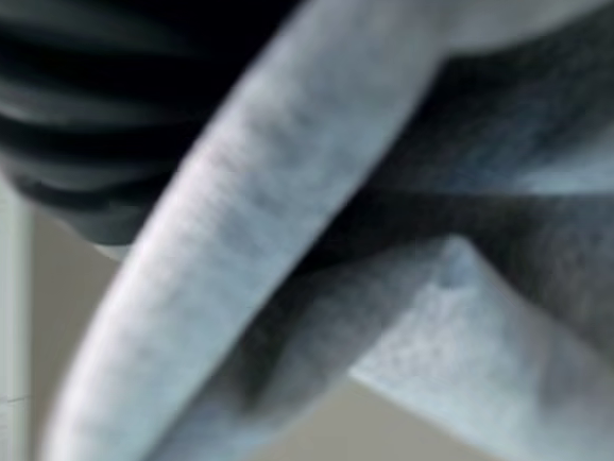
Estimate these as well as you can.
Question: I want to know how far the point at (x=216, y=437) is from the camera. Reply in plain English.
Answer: Depth: 7 cm.

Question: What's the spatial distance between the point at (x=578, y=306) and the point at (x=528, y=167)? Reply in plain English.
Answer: I get 3 cm.

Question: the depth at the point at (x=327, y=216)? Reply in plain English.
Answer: Roughly 7 cm from the viewpoint.

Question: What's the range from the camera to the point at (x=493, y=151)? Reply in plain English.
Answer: Approximately 8 cm.

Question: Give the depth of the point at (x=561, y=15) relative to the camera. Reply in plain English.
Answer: Maybe 6 cm.

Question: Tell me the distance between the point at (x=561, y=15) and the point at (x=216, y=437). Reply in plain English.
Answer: About 11 cm.

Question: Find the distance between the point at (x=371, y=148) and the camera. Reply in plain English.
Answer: That's 6 cm.

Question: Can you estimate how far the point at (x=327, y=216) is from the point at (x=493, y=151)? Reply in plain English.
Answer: It's about 4 cm.

